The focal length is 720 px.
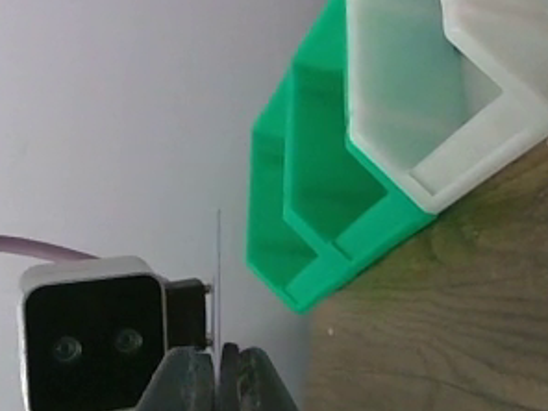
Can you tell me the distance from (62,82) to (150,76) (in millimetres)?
93

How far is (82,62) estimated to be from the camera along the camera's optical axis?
733 millimetres

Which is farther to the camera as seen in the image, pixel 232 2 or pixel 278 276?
pixel 232 2

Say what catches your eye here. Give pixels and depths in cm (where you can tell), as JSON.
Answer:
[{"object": "white bin", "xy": [461, 41], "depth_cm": 34.4}, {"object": "card", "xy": [217, 280]}]

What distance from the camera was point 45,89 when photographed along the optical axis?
2.359 feet

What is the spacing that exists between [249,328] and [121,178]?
20.0cm

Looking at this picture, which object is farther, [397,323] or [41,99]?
[41,99]

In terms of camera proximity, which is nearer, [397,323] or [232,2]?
[397,323]

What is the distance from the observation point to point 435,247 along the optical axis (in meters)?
0.49

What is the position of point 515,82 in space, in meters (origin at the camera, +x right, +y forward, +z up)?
(0.112, 0.342, 0.058)

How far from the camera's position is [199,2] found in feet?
2.54

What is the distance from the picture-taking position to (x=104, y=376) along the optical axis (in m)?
0.22

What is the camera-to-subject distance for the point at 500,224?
0.43m

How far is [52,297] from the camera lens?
0.21m

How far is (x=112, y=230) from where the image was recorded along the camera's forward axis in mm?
722

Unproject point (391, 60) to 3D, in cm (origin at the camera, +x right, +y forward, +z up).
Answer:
(7.5, 46.7, 9.4)

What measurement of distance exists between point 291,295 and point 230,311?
12.9 centimetres

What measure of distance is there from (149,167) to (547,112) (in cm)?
47.1
